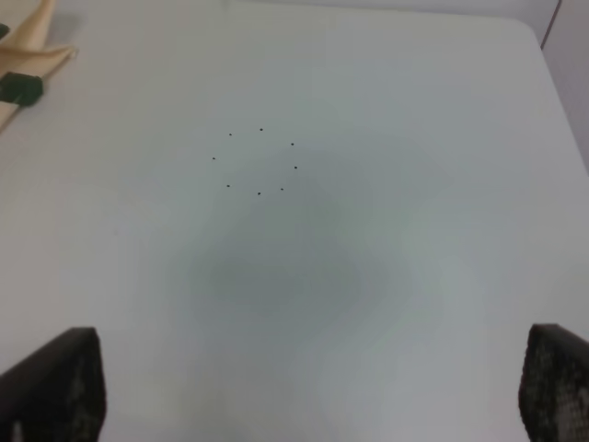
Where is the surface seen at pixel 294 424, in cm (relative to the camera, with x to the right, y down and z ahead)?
(-0.2, 13.3, 37.1)

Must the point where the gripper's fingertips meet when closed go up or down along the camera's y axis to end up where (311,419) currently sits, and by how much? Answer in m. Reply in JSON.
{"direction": "down", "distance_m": 0.101}

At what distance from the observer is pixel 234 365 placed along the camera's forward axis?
396 millimetres

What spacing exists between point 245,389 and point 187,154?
238 millimetres

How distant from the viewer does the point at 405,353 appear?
0.407m

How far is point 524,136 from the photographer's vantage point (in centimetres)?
55.7

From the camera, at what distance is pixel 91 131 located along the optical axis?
54.3 centimetres

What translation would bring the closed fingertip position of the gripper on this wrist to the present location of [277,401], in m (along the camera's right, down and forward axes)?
(-0.015, 0.092, 0.260)

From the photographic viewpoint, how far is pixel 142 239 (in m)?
0.463

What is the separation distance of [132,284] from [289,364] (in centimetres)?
13.8

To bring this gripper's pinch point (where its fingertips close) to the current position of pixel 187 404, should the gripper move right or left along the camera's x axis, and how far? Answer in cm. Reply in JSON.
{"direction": "left", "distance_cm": 7.6}

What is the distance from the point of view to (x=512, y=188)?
0.513 m

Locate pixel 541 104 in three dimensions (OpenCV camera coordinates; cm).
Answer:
(25.6, -12.2, 59.0)

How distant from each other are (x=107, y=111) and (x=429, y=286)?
35.5 centimetres

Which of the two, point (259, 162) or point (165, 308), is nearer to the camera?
point (165, 308)

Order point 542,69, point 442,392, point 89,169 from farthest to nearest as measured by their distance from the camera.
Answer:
point 542,69 → point 89,169 → point 442,392

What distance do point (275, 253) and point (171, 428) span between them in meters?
0.155

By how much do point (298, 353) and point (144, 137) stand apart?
0.267m

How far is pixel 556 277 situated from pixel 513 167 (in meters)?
0.123

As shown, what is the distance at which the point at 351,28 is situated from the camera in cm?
67.1

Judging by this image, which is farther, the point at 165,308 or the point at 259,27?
the point at 259,27

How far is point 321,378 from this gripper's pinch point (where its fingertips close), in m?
0.284

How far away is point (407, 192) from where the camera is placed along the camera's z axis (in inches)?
19.90

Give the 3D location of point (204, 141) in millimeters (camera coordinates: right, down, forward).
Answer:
(-88, -77, 539)

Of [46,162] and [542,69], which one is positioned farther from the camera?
[542,69]

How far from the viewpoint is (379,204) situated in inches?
19.51

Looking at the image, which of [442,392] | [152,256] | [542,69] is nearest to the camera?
[442,392]
